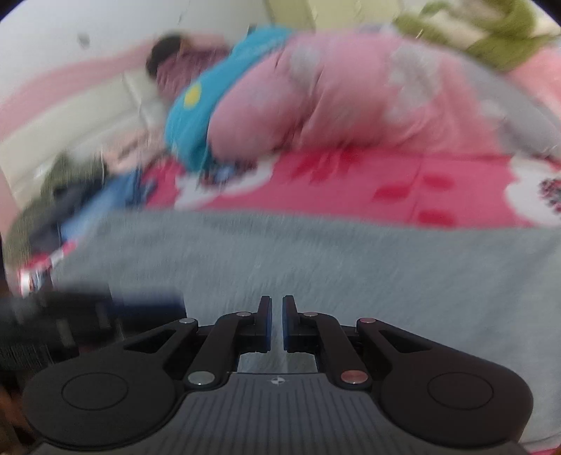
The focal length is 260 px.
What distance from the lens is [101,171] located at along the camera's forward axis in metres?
0.65

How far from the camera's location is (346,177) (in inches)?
14.45

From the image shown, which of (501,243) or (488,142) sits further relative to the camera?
(488,142)

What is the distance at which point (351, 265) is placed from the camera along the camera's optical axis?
21.7 centimetres

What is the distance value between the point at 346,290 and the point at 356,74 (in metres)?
0.33

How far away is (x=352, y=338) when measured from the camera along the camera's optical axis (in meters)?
0.08

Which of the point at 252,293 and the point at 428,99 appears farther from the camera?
the point at 428,99

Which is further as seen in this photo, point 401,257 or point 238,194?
point 238,194

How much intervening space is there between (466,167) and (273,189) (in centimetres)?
30.1

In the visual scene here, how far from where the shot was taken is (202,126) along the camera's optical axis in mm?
484

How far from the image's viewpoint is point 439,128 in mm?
317

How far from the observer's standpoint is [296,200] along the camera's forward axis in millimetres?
357

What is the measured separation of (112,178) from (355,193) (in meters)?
0.69

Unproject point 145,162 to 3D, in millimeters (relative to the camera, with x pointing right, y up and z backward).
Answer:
(-404, 238, -701)

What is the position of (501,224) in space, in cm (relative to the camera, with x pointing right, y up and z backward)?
(24.8, 1.7, -21.2)

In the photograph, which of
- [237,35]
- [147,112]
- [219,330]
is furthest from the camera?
[237,35]

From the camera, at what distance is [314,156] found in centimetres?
43.9

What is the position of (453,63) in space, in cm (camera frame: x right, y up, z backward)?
(25.5, 25.8, -25.1)

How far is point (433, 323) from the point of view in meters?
0.15

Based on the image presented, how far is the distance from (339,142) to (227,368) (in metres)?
0.42

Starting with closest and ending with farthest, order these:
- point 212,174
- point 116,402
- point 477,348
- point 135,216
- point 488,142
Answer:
1. point 116,402
2. point 477,348
3. point 488,142
4. point 135,216
5. point 212,174

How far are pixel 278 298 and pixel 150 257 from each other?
18.0 centimetres

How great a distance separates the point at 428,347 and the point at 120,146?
885 millimetres
